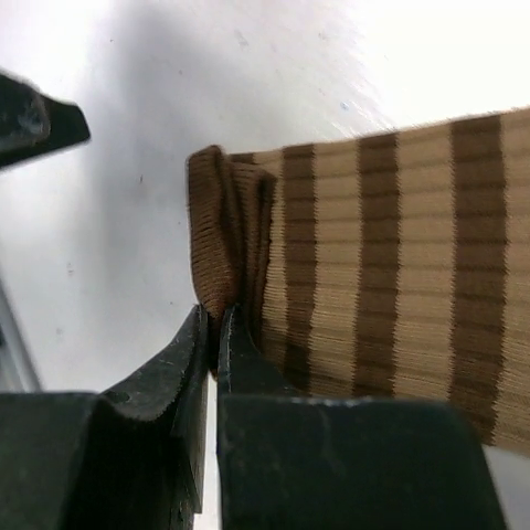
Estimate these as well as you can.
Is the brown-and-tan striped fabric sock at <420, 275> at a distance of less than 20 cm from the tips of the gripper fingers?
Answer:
yes
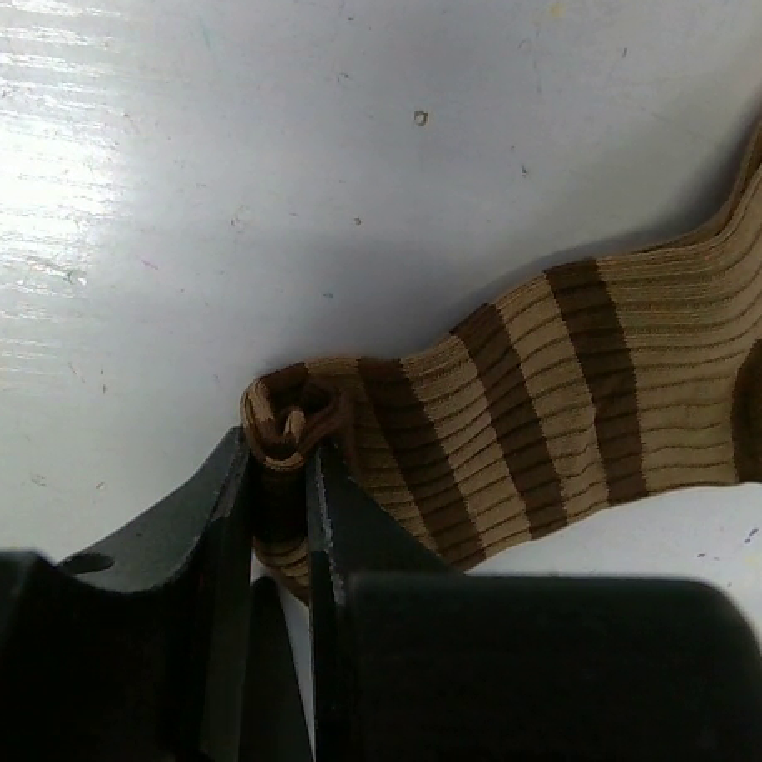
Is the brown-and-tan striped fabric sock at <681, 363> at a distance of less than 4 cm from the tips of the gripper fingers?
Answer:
no
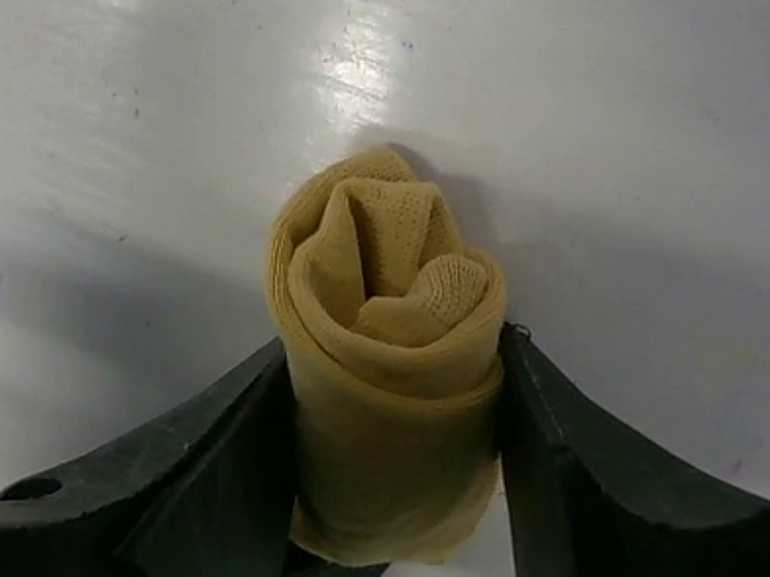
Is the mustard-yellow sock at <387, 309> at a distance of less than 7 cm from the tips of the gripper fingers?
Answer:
yes
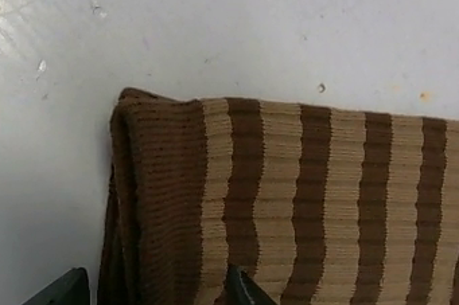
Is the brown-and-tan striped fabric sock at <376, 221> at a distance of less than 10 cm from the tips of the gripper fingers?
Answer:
yes
